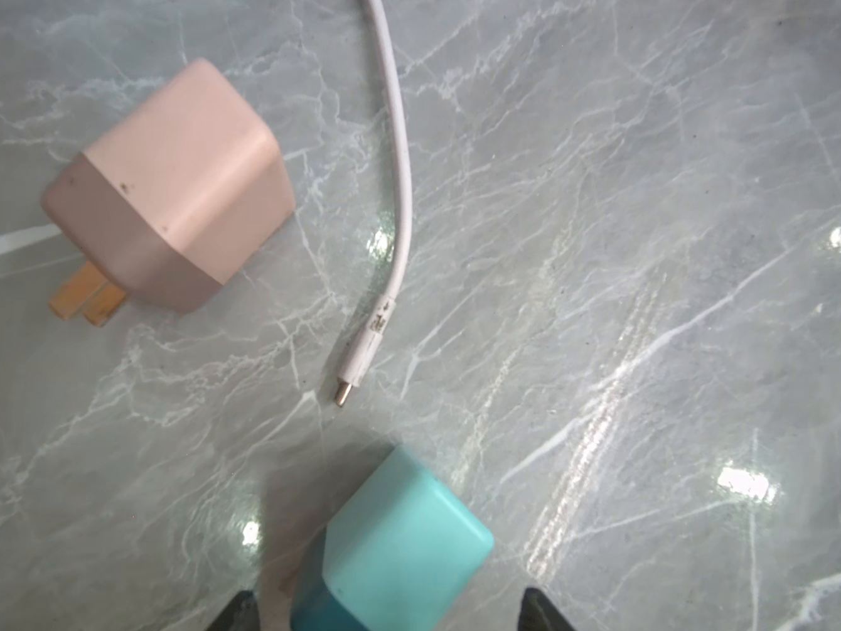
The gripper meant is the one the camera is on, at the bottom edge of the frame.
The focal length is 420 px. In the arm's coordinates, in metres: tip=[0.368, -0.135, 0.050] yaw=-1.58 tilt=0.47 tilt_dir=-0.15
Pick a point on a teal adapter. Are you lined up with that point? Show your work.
Teal adapter: pixel (391, 574)
Where the gripper would land: (395, 609)
Gap right in the image ≈ -0.001 m
Gap up in the image ≈ 0.008 m
Image right, in the arm's axes = (cos(yaw), sin(yaw)) = (cos(-1.58), sin(-1.58)) = (-0.009, -1.000)
Image up, in the arm's axes = (-sin(yaw), cos(yaw)) = (1.000, -0.009)
Move = gap right × image right + gap up × image up = -0.001 × (-0.009, -1.000) + 0.008 × (1.000, -0.009) = (0.008, 0.001) m
Goal = tip + move = (0.368, -0.135) + (0.008, 0.001) = (0.376, -0.134) m
Length of the move = √(0.008² + 0.001²) = 0.008 m
Lined up (within 0.02 m)? 0.008 < 0.02, so yes
